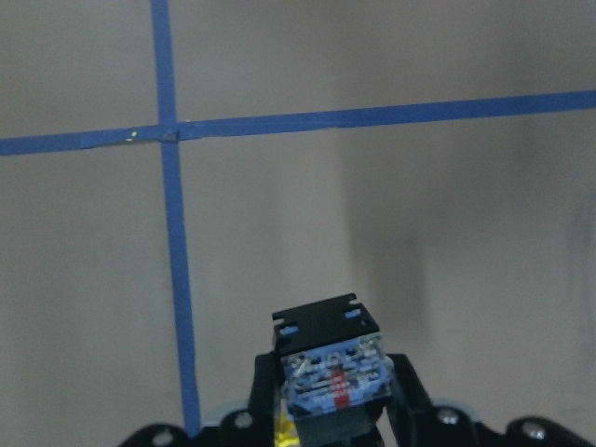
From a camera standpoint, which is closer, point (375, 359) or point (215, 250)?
point (375, 359)

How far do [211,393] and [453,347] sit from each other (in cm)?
13.7

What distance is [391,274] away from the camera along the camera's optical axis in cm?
23.8

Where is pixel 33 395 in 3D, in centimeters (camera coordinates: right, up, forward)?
(-15.3, -9.8, 24.8)

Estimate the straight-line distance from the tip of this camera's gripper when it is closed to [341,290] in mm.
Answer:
83

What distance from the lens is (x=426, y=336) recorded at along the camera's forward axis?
0.24 metres

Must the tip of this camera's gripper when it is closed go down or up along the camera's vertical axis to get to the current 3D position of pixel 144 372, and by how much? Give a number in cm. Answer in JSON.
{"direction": "down", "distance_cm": 2.5}

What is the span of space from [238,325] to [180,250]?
2.09 inches

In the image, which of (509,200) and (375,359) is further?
(509,200)

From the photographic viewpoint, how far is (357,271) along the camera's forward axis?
0.24 m

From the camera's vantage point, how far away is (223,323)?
24.2 cm

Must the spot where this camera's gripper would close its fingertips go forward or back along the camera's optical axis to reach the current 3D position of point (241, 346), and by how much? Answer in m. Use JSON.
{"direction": "forward", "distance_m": 0.082}

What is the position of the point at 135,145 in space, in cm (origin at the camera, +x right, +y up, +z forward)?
(-9.1, 4.4, 24.1)

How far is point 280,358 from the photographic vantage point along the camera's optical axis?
140 millimetres

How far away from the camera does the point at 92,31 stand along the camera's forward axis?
0.788 feet

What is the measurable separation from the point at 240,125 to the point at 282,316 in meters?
0.12

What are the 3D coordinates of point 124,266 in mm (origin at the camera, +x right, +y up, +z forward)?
(-99, -23, 244)

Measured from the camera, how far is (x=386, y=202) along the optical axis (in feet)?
0.78

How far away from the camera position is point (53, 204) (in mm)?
244

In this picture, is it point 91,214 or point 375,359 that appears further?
point 91,214

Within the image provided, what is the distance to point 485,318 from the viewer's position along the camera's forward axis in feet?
0.78

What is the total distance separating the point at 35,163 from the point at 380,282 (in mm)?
205

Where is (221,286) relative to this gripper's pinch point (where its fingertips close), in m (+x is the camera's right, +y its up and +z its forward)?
(-0.056, 0.024, 0.081)

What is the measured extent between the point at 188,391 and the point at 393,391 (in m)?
0.14

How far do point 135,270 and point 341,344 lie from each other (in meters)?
0.15
